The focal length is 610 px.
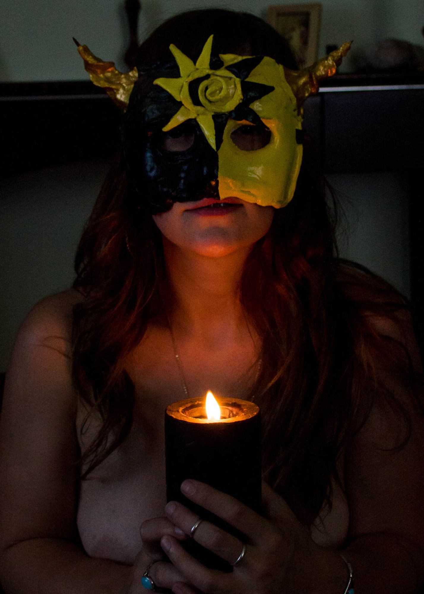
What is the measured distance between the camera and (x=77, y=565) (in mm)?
899

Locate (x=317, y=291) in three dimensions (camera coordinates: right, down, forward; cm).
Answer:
(18, -1, 105)

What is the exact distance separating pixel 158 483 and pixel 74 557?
0.16m

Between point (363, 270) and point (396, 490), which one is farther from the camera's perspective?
point (363, 270)

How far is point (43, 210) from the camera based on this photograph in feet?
7.14

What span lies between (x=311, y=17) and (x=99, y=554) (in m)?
1.67

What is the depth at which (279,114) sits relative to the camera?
970 millimetres

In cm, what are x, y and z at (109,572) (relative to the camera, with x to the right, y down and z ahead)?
(-15, 40, 89)

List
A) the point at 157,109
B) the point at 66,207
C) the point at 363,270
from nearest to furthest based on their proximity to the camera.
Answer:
the point at 157,109 < the point at 363,270 < the point at 66,207

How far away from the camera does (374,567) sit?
856 millimetres

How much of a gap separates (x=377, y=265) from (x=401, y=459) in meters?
1.38

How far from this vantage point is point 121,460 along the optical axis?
100 centimetres

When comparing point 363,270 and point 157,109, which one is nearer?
point 157,109

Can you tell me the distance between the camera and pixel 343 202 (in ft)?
7.04

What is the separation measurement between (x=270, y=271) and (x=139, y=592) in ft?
1.95

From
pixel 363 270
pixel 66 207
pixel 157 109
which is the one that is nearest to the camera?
pixel 157 109

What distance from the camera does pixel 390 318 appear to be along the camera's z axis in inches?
43.5

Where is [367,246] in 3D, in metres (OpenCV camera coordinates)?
(0.57, -0.19, 2.27)

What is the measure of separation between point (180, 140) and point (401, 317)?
0.51 m

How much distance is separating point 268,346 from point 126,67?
4.27 ft

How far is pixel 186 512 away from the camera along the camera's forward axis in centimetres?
54

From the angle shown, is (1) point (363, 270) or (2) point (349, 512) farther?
(1) point (363, 270)

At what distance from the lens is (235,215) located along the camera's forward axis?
95 centimetres
